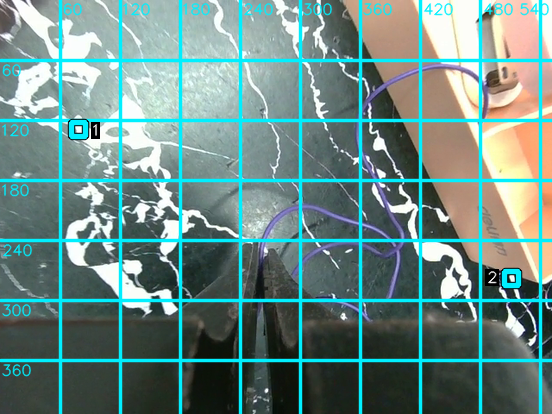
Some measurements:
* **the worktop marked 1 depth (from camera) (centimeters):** 15
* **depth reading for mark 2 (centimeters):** 23
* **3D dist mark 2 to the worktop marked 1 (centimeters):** 25
